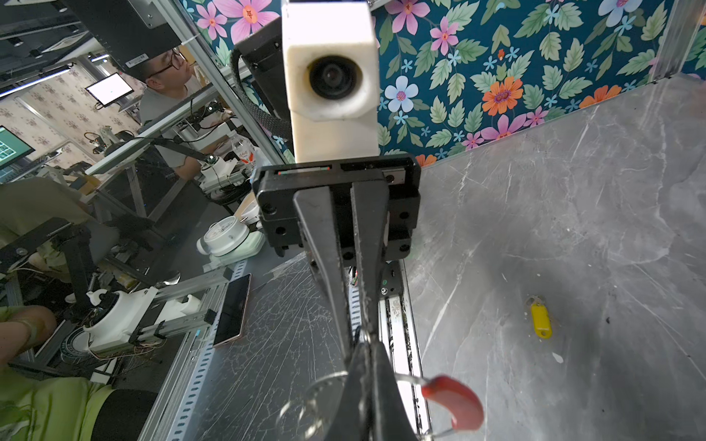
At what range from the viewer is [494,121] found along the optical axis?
2.340 ft

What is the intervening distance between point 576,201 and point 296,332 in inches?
23.67

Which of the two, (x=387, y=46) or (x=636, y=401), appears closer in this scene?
(x=636, y=401)

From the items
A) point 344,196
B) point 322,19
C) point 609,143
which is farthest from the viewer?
point 609,143

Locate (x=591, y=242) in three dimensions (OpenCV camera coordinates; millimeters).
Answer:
(372, 48, 418)

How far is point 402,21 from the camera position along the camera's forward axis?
555 mm

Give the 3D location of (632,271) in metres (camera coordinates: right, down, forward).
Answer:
(0.391, 0.083, 0.370)

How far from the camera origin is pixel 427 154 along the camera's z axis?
773 millimetres

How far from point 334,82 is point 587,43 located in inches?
31.64

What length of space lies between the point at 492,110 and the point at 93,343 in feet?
4.07

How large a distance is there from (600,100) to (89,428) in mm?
1521

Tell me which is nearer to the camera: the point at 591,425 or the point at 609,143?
the point at 591,425

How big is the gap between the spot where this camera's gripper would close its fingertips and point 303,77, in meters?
0.10

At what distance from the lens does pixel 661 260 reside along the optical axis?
36.4 cm

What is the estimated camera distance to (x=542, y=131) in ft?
2.07

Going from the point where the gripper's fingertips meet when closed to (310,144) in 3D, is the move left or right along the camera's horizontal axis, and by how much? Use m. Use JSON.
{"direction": "left", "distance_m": 0.034}

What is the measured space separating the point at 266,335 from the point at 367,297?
530 mm

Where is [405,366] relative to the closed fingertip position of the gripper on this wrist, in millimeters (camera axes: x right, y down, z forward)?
(58, 185, 311)

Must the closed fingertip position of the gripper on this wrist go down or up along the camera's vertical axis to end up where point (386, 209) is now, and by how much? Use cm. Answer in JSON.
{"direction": "up", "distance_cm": 5.2}

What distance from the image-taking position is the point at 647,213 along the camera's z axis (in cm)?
41.3

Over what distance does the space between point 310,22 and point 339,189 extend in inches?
2.84

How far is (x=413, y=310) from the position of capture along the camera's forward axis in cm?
45.9

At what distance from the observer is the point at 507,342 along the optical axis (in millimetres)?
373

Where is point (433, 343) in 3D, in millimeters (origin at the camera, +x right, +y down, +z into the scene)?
(104, 203, 411)

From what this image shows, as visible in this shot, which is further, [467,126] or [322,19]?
[467,126]

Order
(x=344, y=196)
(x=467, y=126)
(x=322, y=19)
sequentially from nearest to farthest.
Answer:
1. (x=322, y=19)
2. (x=344, y=196)
3. (x=467, y=126)

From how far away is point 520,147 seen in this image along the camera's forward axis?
0.62 m
